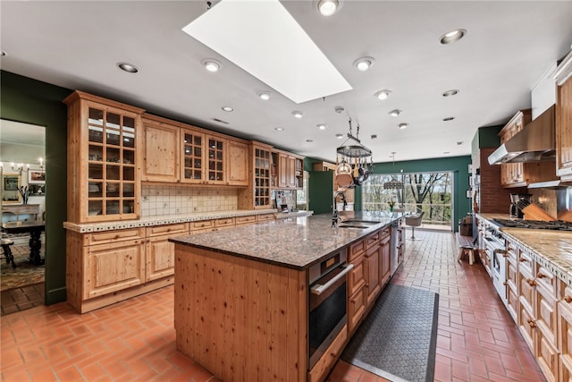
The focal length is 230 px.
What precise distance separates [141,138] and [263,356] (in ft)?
9.87

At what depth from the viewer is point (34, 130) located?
10.7 feet

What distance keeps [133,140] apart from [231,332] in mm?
2718

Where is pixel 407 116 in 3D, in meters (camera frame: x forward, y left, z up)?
(3.60, -1.87, 1.15)

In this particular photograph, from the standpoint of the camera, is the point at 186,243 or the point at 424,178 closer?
the point at 186,243

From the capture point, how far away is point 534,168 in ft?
9.90

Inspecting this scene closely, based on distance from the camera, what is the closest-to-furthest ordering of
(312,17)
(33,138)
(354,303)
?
(312,17)
(354,303)
(33,138)

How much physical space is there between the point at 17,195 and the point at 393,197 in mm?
10884

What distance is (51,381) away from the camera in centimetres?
159

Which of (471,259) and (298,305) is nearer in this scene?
(298,305)

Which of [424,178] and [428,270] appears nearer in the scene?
[428,270]

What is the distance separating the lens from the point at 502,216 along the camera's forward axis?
357 cm

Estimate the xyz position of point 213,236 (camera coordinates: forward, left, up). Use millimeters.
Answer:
(2012, 629, -394)

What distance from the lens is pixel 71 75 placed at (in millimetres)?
2377

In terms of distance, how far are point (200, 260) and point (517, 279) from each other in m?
2.65

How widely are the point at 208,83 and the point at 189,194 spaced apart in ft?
7.51

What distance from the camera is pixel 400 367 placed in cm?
170

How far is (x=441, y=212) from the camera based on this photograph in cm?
855

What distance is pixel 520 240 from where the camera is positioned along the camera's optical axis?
6.15 ft

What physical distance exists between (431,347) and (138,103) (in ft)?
13.7

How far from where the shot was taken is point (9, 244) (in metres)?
3.62

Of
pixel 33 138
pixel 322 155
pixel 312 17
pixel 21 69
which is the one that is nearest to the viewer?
pixel 312 17

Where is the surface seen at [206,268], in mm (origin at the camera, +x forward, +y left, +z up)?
(1674, 575, -559)
